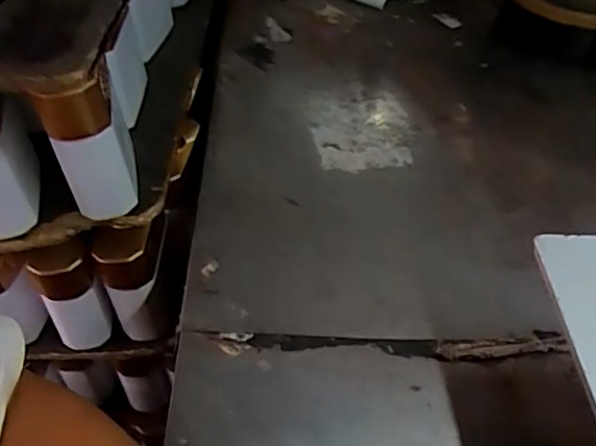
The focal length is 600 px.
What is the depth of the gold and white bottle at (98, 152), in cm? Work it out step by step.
Endpoints: (72, 94), (121, 216)
Physical size: about 11.8 cm
Size in the image = sqrt((121 - 72)^2 + (216 - 94)^2) = 131 px
Depth = focal length * physical size / size in the image = 600 * 11.8 / 131 = 54.0 cm
